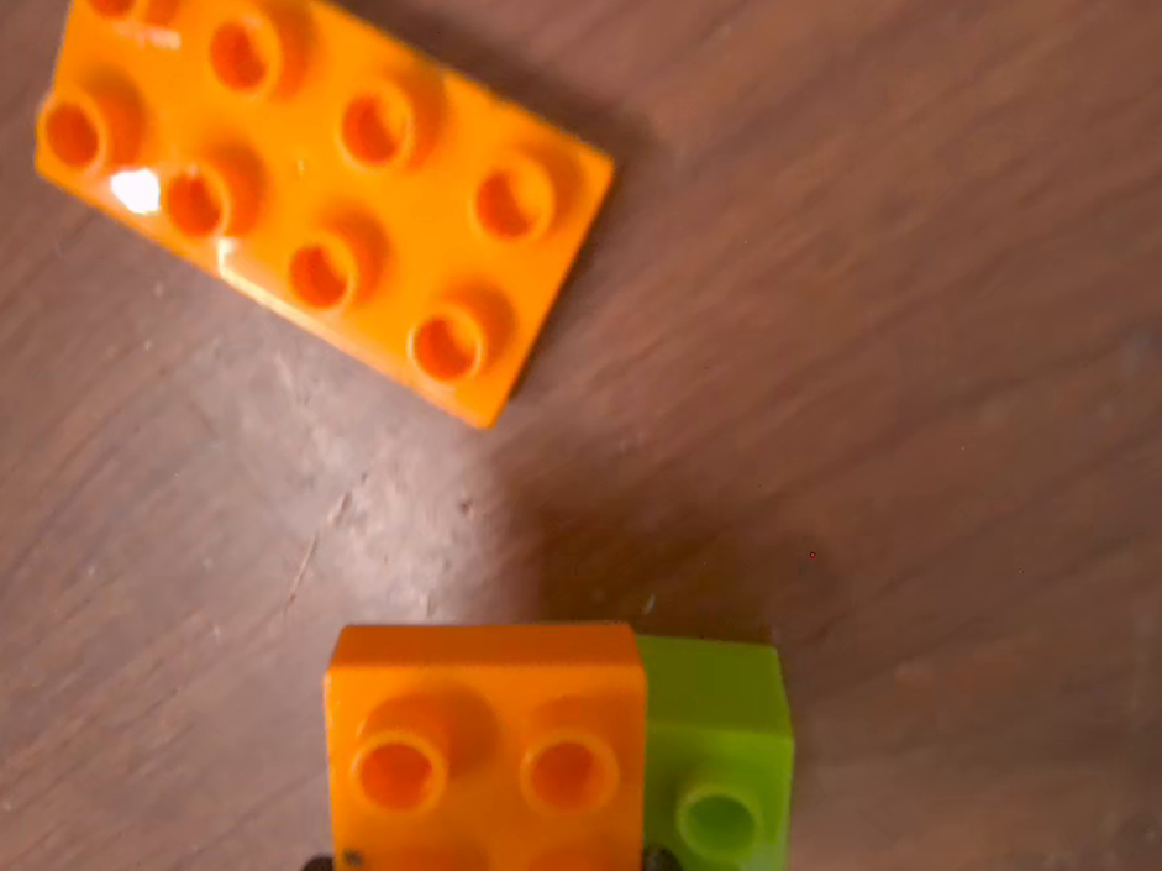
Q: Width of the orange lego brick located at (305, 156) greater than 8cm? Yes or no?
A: No.
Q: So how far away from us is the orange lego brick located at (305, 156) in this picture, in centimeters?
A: 9.8cm.
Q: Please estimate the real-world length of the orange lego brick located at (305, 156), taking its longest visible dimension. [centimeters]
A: 6.5cm.
